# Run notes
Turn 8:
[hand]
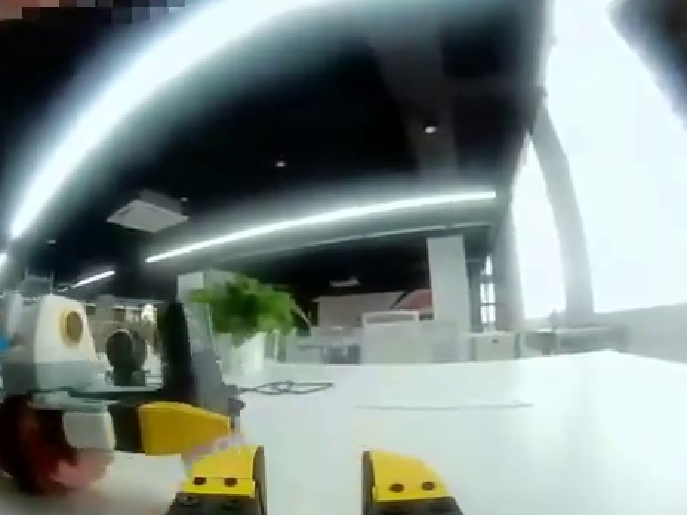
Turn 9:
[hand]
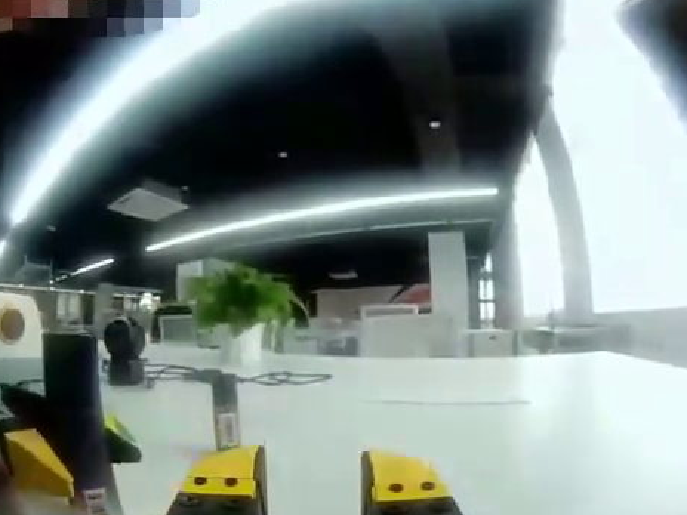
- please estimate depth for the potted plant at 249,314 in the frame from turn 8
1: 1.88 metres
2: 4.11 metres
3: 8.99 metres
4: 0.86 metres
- 4: 0.86 metres
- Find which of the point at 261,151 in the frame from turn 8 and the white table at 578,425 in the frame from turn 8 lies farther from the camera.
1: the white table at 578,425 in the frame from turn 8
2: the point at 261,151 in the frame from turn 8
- 2: the point at 261,151 in the frame from turn 8
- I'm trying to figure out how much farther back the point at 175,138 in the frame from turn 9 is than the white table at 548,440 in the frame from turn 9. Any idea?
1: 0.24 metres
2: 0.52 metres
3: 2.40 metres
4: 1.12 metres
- 3: 2.40 metres
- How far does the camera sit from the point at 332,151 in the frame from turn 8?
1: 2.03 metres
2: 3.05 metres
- 2: 3.05 metres
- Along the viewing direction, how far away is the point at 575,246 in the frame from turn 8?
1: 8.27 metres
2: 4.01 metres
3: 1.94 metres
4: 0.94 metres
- 3: 1.94 metres
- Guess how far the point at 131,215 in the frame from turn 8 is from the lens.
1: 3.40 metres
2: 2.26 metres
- 1: 3.40 metres
